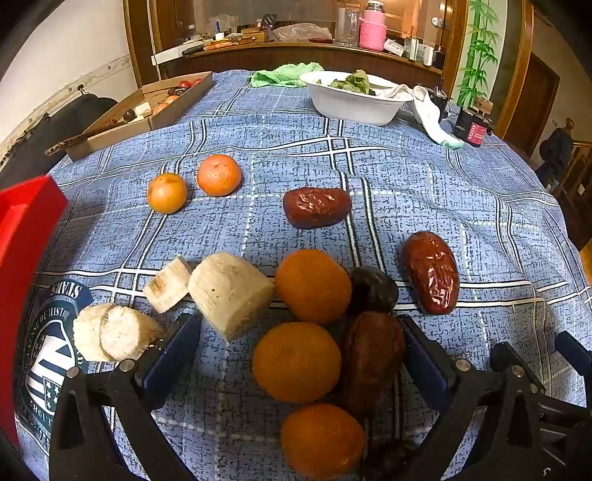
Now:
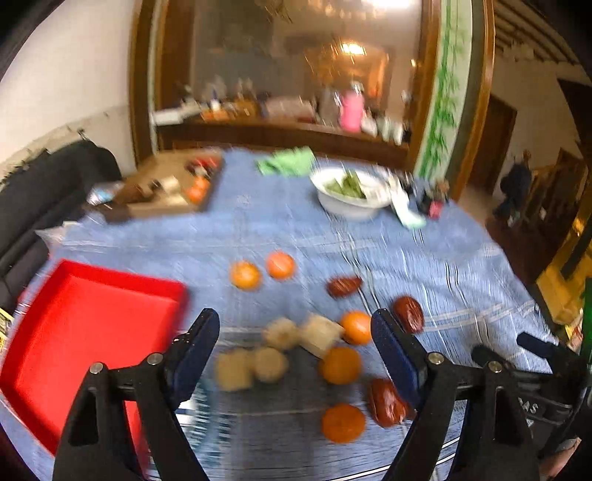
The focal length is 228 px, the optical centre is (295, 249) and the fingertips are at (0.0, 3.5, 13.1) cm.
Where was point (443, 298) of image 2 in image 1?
[490, 252]
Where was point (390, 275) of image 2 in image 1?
[406, 196]
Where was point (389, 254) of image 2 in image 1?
[407, 167]
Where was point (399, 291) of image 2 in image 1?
[419, 225]
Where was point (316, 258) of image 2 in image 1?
[285, 165]
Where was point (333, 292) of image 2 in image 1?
[292, 213]
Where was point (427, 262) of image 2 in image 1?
[467, 192]
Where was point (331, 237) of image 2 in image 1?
[317, 139]
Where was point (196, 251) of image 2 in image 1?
[136, 170]
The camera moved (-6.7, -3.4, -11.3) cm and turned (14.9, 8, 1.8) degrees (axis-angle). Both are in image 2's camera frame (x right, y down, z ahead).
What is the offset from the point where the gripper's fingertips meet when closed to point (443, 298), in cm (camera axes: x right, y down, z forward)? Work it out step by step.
In image 1: (490, 252)
Lens distortion: too large to triangulate
Depth ≈ 25.2 cm
Right of the camera ≈ 19.7 cm
Down from the camera ≈ 6.6 cm
Offset = (right, down, depth) − fingertips = (19.7, 6.6, 25.2) − (0.0, 3.5, 13.1) = (19.7, 3.1, 12.1) cm
Would closing now pinch that exact spot? no
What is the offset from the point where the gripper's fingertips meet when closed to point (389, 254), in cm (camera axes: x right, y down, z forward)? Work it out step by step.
In image 1: (407, 167)
Lens distortion: too large to triangulate
Depth ≈ 31.4 cm
Right of the camera ≈ 13.7 cm
Down from the camera ≈ 0.7 cm
Offset = (right, down, depth) − fingertips = (13.7, 0.7, 31.4) − (0.0, 3.5, 13.1) = (13.7, -2.8, 18.3) cm
Would closing now pinch that exact spot? no
